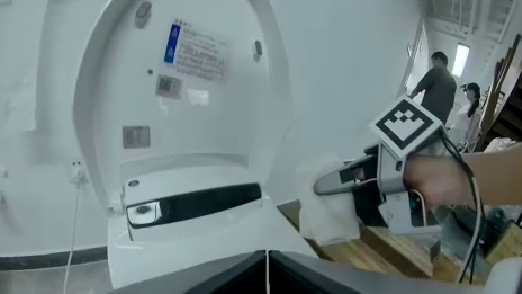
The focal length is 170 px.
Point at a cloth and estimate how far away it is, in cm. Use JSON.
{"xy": [329, 221], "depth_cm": 24.6}
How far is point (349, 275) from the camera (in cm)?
7.2
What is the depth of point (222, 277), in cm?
7.3
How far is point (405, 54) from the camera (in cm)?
130.0
